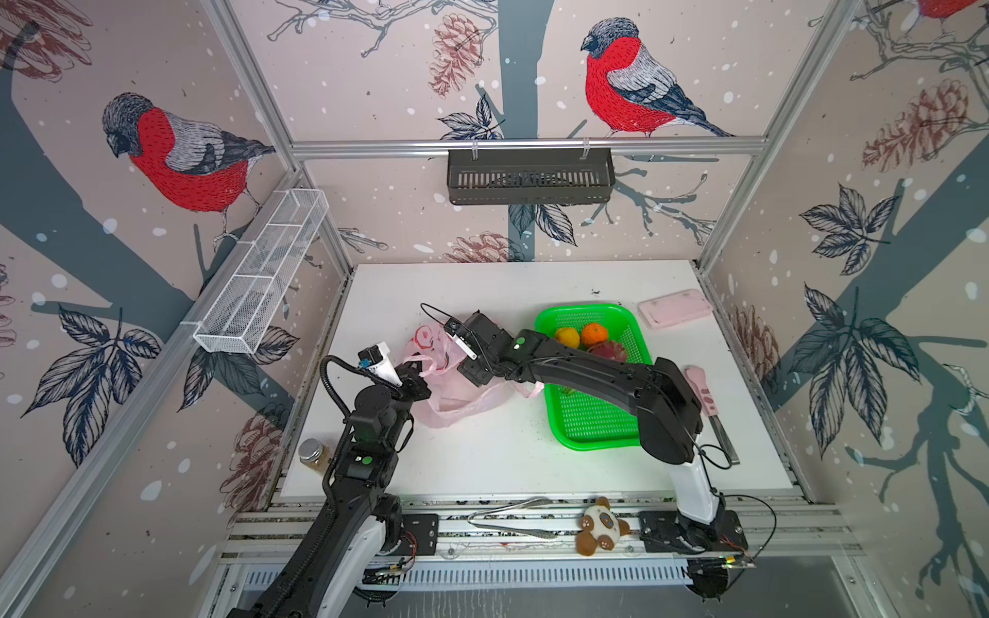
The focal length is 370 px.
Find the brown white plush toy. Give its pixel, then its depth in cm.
(600, 527), 73.1 cm
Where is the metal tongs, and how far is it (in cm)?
(526, 501), 78.0 cm
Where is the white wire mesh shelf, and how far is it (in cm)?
(253, 284), 77.6 cm
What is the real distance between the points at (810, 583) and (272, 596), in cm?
90.4
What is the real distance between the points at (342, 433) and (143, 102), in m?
0.625
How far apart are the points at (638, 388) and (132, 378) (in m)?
0.755
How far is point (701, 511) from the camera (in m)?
0.616
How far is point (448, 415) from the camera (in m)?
0.794
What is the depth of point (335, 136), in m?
0.961
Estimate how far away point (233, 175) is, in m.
0.802
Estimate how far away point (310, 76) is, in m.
0.850
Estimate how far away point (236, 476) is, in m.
0.773
